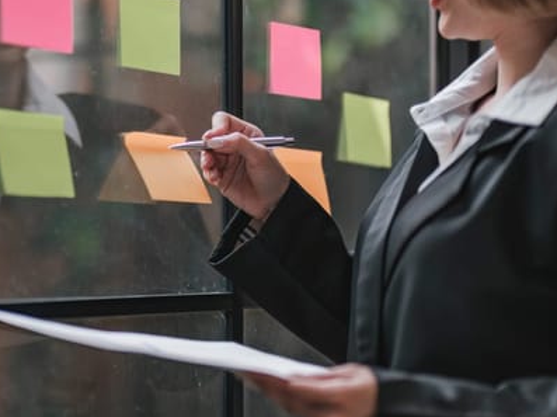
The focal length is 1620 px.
Next, the distance between the white paper document at (163,347) and the green sticky note at (32,153). Use metres. A rough figure will do. Answer in JSON.
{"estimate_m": 0.3}
Next, the distance between the silver pen at (254,139) and the pink sticky note at (293,61). Use metres. A rough figure will do. Answer in JSON.
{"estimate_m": 0.3}
Next, the distance between the surface at (230,303) and the surface at (476,292). Use metres. A rough figure will do. Answer in JSON.
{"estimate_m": 0.4}
Next, the distance between the surface at (423,302) and the surface at (132,216). Use metres. A rough figure will do. Answer in JSON.
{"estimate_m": 0.4}
For this image, is the camera closer to the white paper document or not, when compared with the silver pen at (254,139)? Answer in JSON.
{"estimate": true}
Which one's nearer, the surface at (476,292) or the pink sticky note at (293,61)? Answer in JSON.
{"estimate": "surface at (476,292)"}
Please report the distance between the lens and the green sticky note at (32,153). Use metres. A rough figure will do. Answer in JSON.
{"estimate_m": 1.5}
